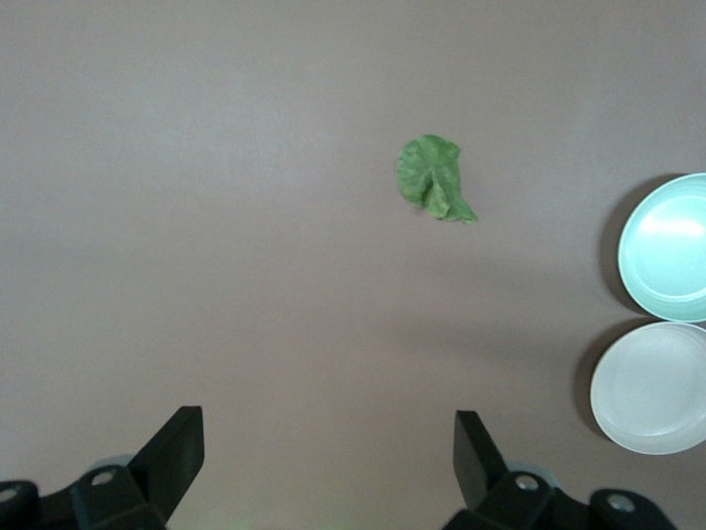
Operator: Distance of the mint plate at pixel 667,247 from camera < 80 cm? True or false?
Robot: true
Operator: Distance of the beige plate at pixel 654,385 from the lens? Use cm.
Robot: 60.4
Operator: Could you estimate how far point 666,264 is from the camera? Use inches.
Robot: 22.6
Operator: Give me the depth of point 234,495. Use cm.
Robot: 66.9
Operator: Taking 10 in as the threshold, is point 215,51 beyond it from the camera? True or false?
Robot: true
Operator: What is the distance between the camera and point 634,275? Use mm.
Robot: 575
